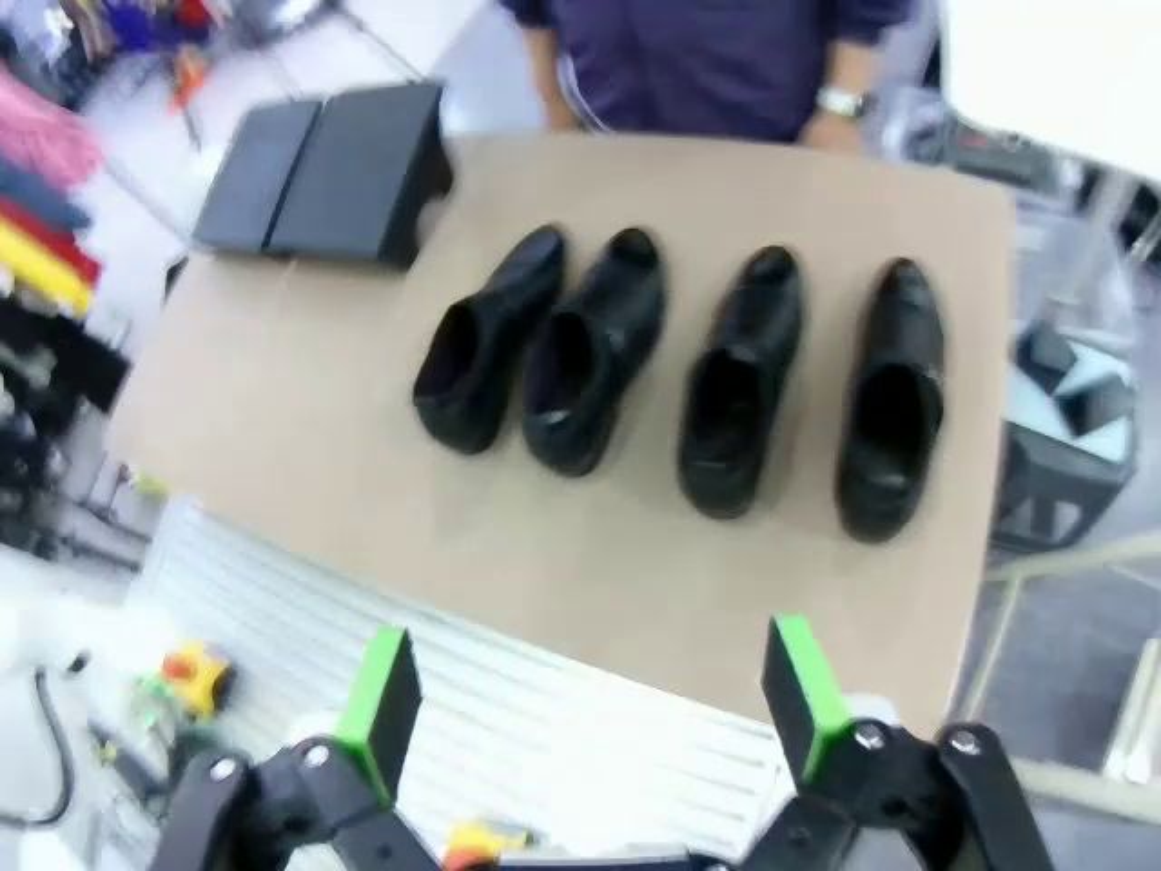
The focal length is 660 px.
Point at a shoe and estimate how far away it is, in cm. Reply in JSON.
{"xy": [599, 336], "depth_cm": 55.9}
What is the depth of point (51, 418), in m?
2.480
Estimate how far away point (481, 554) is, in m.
0.618
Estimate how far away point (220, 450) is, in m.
0.779
